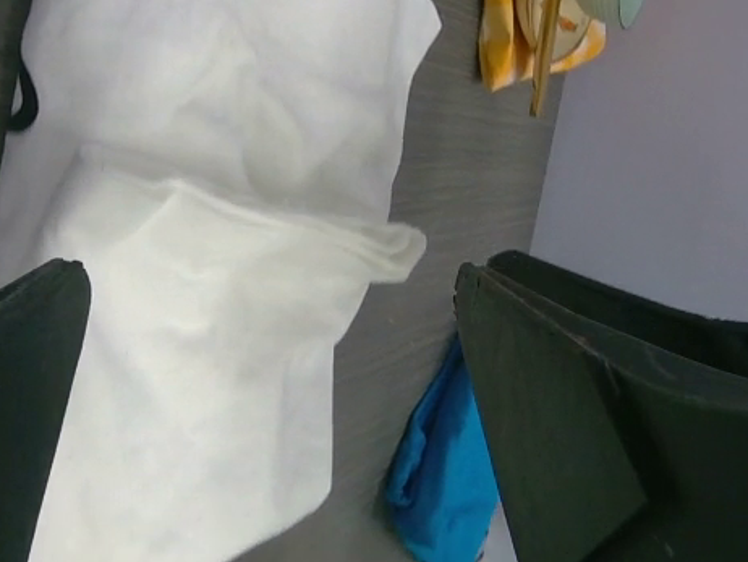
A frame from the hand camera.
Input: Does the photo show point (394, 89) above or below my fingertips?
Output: above
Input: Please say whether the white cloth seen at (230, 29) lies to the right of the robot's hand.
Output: no
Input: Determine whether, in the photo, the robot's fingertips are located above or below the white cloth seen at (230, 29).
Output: below
